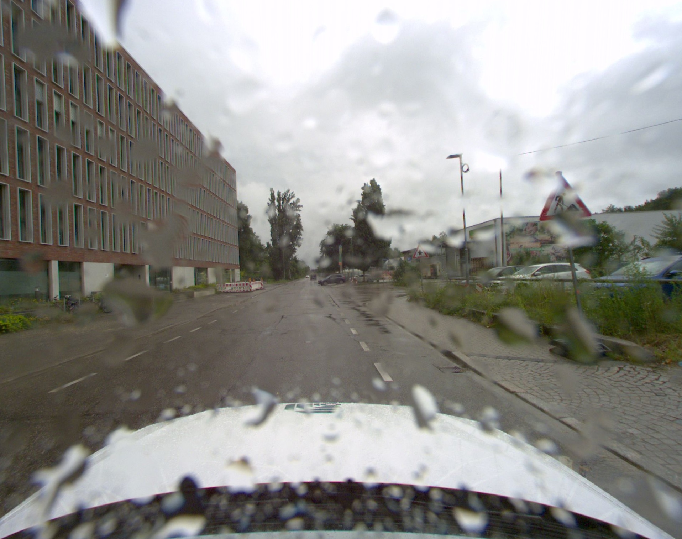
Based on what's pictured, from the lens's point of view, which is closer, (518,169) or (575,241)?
(518,169)

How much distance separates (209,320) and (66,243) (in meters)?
14.0

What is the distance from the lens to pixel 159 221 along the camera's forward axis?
32793 millimetres

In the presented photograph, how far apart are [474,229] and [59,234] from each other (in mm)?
52874

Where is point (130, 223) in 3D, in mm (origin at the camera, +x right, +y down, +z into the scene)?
(-18026, -3926, 27855)

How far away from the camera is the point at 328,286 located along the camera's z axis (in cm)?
5442

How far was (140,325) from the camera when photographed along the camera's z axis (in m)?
13.3

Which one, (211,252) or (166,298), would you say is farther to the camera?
(211,252)

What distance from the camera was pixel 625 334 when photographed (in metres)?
6.50

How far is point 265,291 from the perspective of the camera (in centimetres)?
4494

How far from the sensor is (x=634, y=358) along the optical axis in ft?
18.0

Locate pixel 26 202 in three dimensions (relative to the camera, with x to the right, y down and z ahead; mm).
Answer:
(-17864, -3743, 17921)

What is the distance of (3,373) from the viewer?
595 centimetres

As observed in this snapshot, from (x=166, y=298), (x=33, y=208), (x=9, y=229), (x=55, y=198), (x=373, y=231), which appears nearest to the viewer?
(x=9, y=229)

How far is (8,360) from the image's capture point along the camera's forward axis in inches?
278

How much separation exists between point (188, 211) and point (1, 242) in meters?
24.6

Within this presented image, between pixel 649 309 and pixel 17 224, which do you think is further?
pixel 17 224

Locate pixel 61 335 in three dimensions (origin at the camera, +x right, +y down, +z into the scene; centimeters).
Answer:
(-943, 218, 1074)

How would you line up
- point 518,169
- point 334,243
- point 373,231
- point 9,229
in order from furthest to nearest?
point 334,243, point 373,231, point 9,229, point 518,169

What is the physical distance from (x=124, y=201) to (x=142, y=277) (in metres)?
6.85

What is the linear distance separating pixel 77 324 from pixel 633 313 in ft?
59.5

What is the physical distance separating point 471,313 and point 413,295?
624cm

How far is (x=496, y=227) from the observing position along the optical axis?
6183 mm
